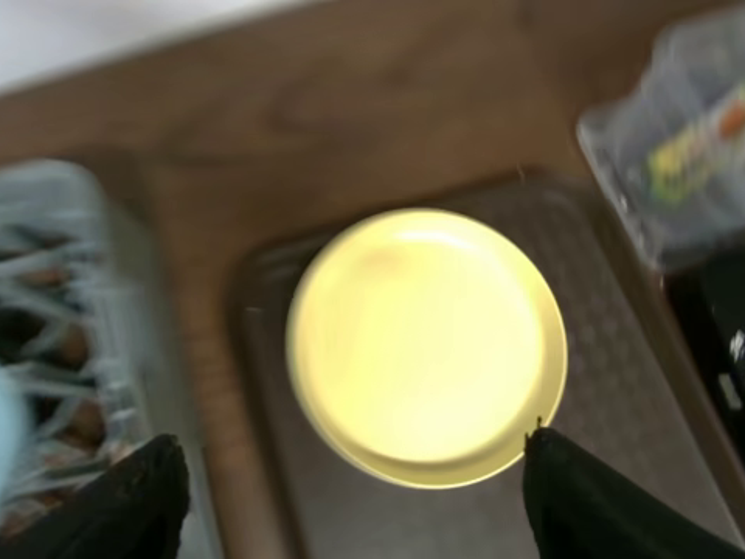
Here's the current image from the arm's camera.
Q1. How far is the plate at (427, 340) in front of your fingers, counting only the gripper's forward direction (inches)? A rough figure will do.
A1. Close to 9 in.

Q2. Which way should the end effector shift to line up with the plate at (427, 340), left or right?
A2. Right, no doubt.

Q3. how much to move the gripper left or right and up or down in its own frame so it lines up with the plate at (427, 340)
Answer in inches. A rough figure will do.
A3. The gripper should go 2 in to the right and 5 in down.

